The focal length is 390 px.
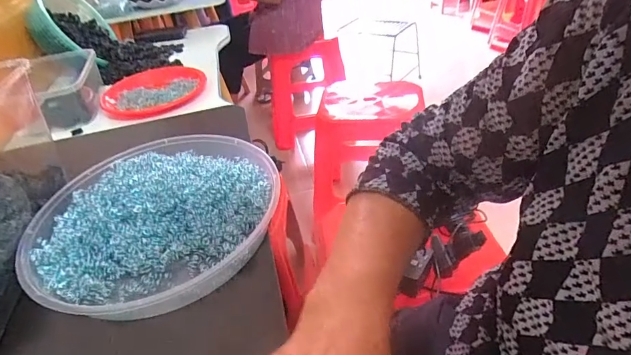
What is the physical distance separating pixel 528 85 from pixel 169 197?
12.26 inches

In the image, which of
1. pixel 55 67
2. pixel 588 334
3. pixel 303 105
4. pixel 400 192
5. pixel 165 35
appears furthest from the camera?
pixel 303 105

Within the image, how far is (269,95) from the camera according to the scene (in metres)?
2.357

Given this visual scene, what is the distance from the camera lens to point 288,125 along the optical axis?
176.6 centimetres

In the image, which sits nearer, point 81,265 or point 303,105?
point 81,265

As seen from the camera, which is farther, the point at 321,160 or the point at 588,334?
the point at 321,160

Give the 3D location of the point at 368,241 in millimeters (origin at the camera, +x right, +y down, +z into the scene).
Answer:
(36, 44, 266)

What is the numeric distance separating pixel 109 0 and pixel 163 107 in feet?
2.668

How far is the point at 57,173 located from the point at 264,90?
196.6 cm

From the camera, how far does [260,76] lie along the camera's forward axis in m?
2.289

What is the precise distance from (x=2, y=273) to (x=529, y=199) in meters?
0.415

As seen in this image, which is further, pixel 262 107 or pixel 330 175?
pixel 262 107

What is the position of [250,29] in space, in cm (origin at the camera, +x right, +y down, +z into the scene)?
(-29.2, -66.1, 171.7)

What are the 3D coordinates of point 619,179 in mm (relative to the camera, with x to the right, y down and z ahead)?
(144, 1, 182)

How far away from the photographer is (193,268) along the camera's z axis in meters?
0.343

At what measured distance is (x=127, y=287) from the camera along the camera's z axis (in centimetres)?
33.3

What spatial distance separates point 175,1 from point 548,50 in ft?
4.646

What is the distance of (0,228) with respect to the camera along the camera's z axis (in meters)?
0.365

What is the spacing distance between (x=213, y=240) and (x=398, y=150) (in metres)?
0.186

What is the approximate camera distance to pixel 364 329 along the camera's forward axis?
0.212 metres

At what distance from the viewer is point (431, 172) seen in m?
0.322

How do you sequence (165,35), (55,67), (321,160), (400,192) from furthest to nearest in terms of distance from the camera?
1. (321,160)
2. (165,35)
3. (55,67)
4. (400,192)

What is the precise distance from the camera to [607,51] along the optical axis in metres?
0.184
